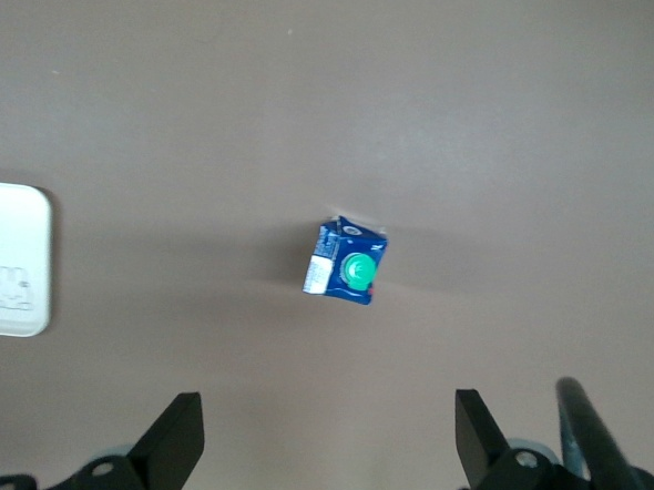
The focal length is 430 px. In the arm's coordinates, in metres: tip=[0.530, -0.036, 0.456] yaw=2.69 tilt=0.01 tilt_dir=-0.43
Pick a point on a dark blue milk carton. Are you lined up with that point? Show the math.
Dark blue milk carton: at (346, 258)
Going straight down, the gripper lands at: (347, 272)
Gap right in the image: about -0.001 m
Gap up in the image: about 0.014 m
Image right, in the arm's axes = (cos(yaw), sin(yaw)) = (cos(2.69), sin(2.69)) = (-0.900, 0.436)
Image up, in the arm's axes = (-sin(yaw), cos(yaw)) = (-0.436, -0.900)
Move = gap right * image right + gap up * image up = -0.001 * (-0.900, 0.436) + 0.014 * (-0.436, -0.900) = (-0.005, -0.013) m
Goal = tip + move = (0.530, -0.036) + (-0.005, -0.013) = (0.525, -0.049) m
Length of the move = sqrt((-0.005)^2 + (-0.013)^2) = 0.014 m
Lined up (within 0.02 m)? 0.014 < 0.02, so yes
